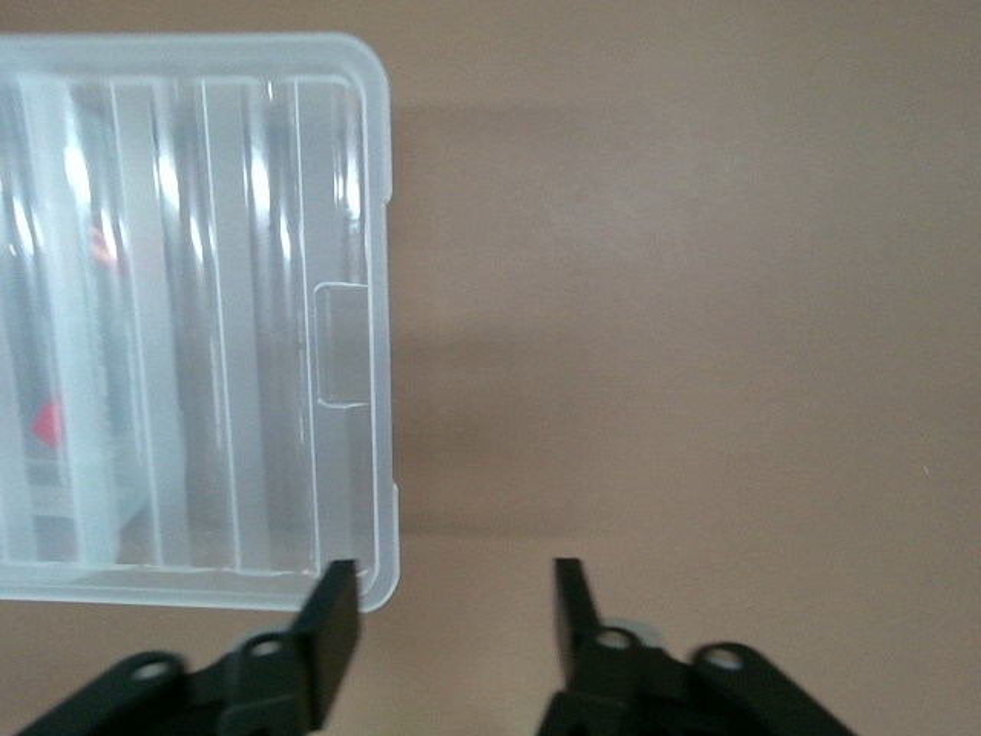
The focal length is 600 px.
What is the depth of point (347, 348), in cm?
41.6
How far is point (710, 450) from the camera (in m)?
0.59
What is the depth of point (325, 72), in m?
0.37
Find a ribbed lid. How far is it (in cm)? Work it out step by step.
Location: (200, 307)
Edges: (200, 37), (200, 606)
Span in pixels = 606 − 37 = 569 px
Actual span ≈ 40.2 cm
Depth = focal length × actual span / span in pixels = 600 × 40.2 / 569 = 42.4 cm
